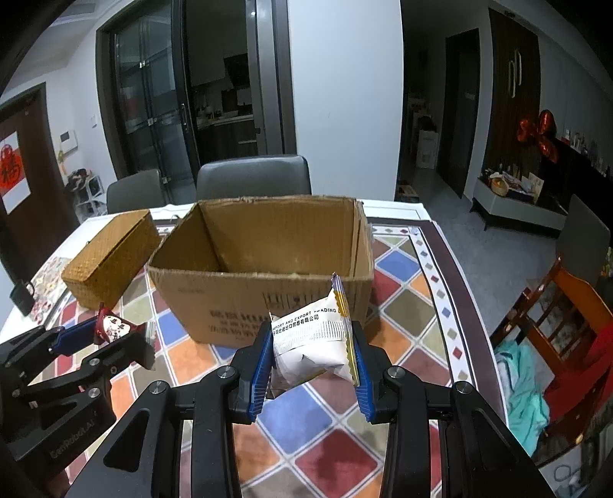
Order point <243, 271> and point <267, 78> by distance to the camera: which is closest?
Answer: Weighing point <243, 271> against point <267, 78> for camera distance, the nearer is point <243, 271>.
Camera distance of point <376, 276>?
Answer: Point <376, 276> appears at a camera distance of 39.3 centimetres.
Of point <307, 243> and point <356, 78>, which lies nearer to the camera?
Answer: In this photo, of point <307, 243> and point <356, 78>, the one closer to the camera is point <307, 243>.
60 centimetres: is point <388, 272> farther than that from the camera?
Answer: no
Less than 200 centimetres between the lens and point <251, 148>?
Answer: no
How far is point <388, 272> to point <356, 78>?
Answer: The distance of point <388, 272> from point <356, 78> is about 110.0 centimetres.
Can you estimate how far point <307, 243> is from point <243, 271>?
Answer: In the real scene, point <243, 271> and point <307, 243> are separated by 12.7 centimetres, point to point.
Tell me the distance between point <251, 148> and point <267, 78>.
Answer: The distance of point <251, 148> from point <267, 78> is about 212.8 centimetres.
